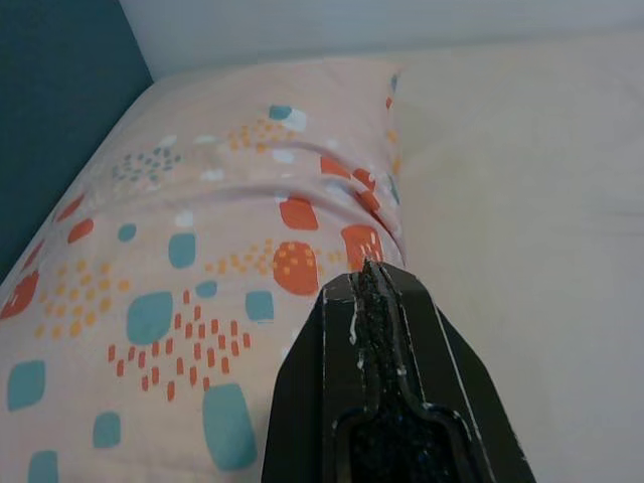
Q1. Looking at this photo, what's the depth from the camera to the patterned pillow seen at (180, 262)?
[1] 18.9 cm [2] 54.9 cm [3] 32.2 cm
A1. 1

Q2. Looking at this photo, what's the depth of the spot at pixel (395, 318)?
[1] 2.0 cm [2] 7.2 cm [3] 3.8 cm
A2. 2

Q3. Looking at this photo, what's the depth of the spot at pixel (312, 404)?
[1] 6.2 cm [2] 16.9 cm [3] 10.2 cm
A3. 1

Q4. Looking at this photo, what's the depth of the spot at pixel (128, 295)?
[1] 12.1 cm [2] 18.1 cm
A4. 2

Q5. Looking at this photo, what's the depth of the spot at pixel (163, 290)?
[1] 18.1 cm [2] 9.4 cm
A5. 1

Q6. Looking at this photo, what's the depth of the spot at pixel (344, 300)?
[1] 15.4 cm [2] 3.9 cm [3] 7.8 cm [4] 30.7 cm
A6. 3

